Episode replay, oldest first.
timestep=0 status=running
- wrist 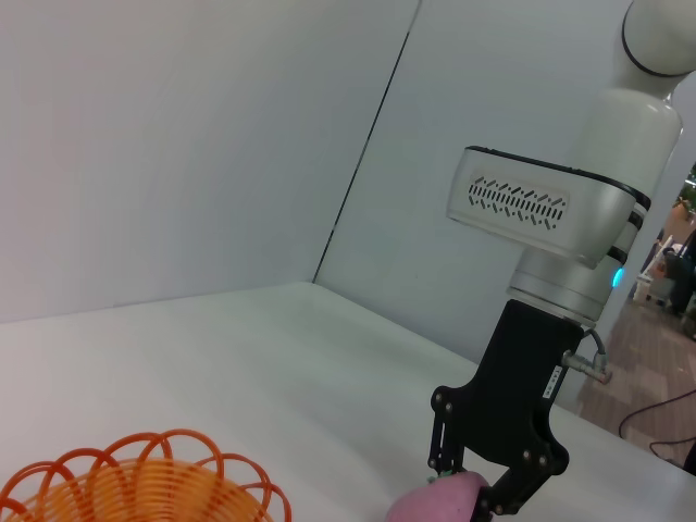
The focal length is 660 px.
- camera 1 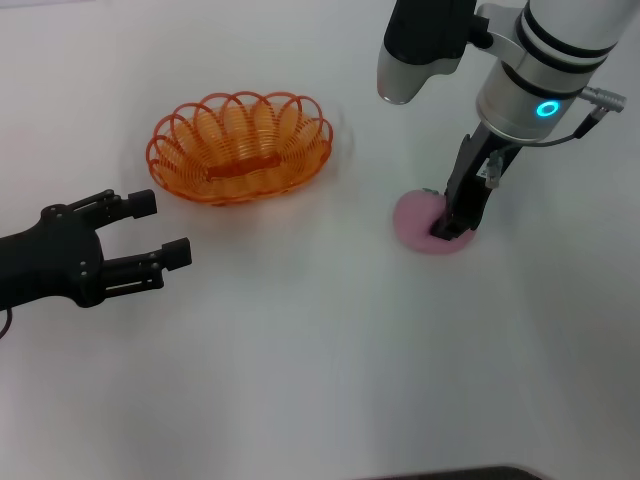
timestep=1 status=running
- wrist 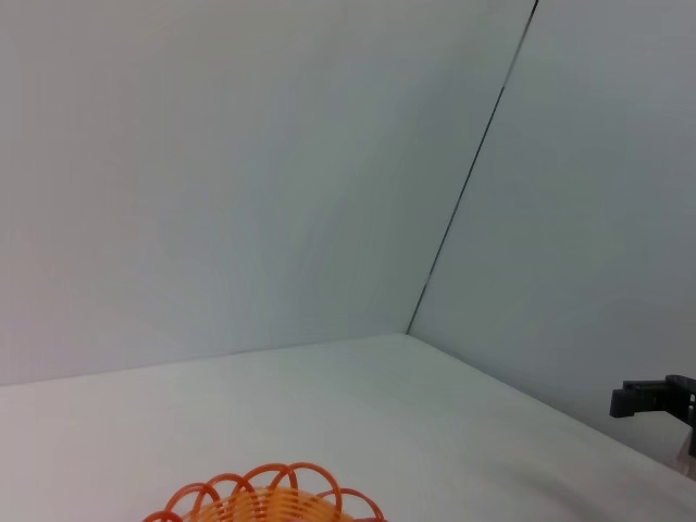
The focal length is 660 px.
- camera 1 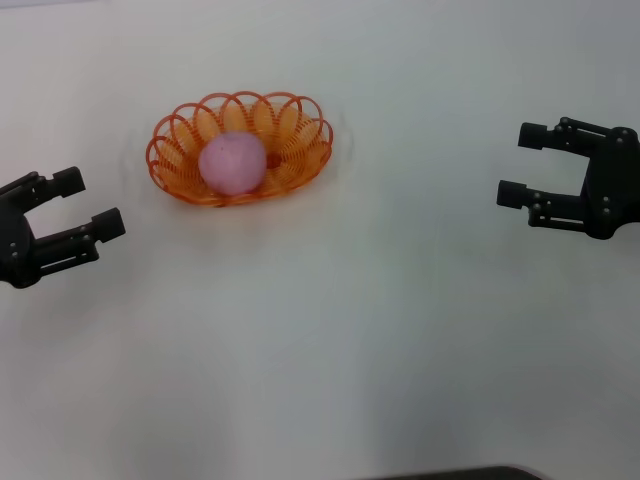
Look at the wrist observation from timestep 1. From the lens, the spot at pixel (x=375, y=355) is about 83 cm away.
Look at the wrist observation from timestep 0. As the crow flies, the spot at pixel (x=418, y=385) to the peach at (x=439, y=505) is 30 cm.
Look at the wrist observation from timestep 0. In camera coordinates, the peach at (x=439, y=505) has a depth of 39 cm.
